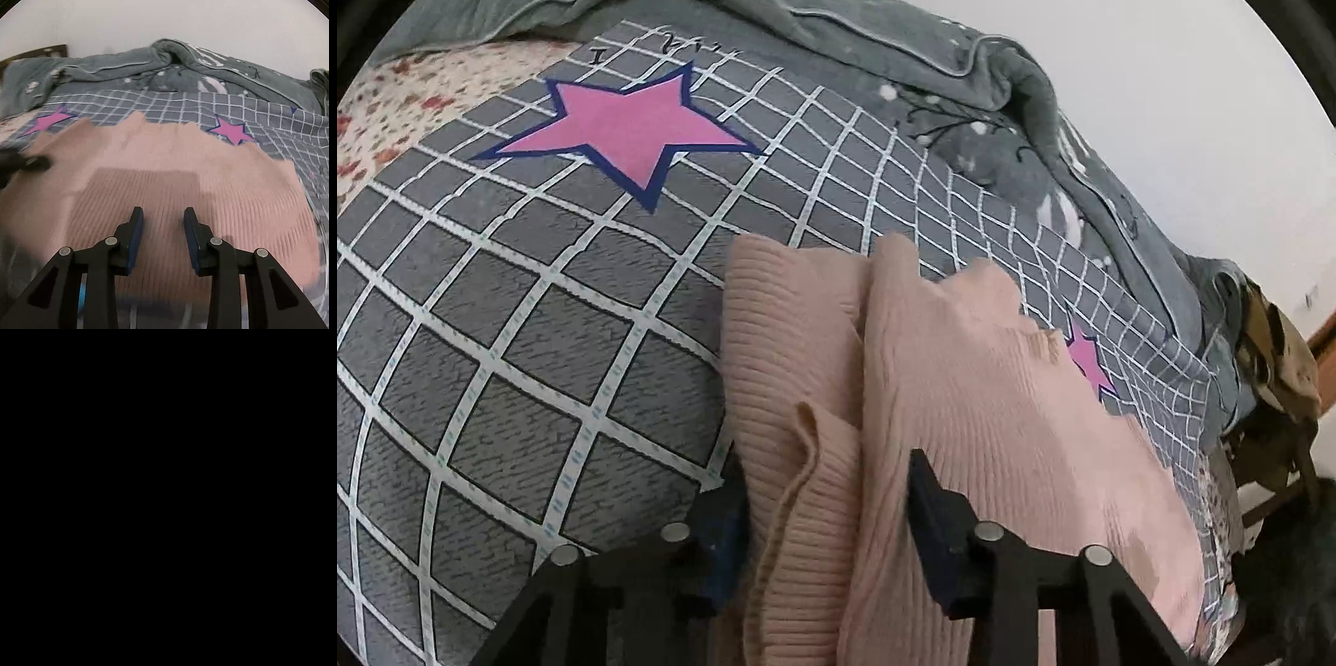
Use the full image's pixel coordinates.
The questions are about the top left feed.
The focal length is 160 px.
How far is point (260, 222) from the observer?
11.0 centimetres

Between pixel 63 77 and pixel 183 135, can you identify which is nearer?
pixel 183 135

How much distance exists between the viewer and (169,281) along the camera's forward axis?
0.081m

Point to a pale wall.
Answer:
(160, 22)

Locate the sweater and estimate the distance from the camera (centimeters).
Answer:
[160,162], 18.4 centimeters

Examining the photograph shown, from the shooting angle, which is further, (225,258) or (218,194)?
(218,194)

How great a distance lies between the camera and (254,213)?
0.119 metres

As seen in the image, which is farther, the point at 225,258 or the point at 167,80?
the point at 167,80

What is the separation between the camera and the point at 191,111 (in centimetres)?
35.6

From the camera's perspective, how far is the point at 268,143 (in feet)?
0.913

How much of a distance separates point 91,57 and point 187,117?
0.540 metres

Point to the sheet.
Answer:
(299,132)

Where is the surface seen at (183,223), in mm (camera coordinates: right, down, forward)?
(15, 47, 118)

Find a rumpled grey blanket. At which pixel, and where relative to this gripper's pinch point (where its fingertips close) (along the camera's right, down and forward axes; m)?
(134, 71), offset (-0.094, -0.349, 0.310)

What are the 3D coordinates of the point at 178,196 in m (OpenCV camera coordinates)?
(0.013, 0.030, 0.141)

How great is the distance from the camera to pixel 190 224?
9.5 centimetres

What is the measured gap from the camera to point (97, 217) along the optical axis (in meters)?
0.118

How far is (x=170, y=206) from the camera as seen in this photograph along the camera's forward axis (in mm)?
132

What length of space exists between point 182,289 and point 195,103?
1.324 ft

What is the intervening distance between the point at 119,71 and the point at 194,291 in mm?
560
